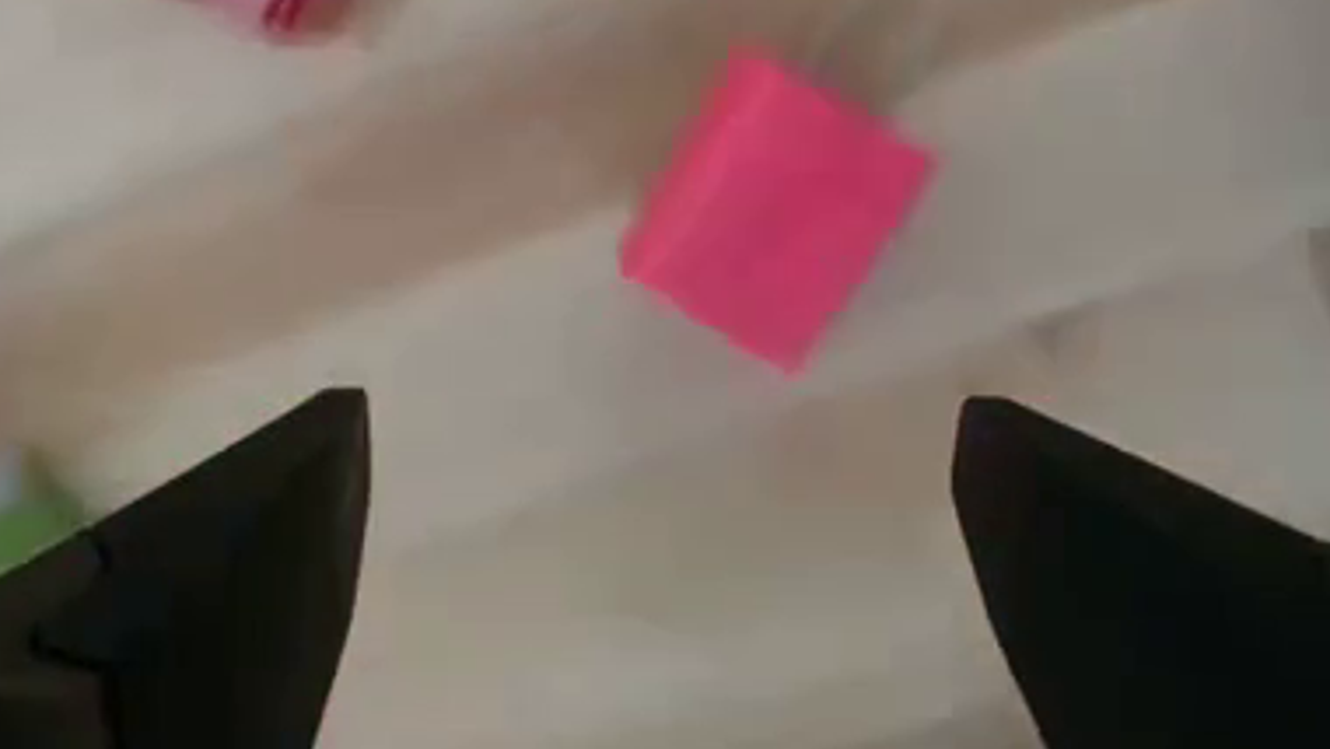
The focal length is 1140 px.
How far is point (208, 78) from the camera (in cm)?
20.5
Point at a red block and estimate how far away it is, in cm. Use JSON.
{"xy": [771, 211], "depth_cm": 16.6}
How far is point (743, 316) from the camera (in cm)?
17.0
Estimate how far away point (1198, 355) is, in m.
0.192
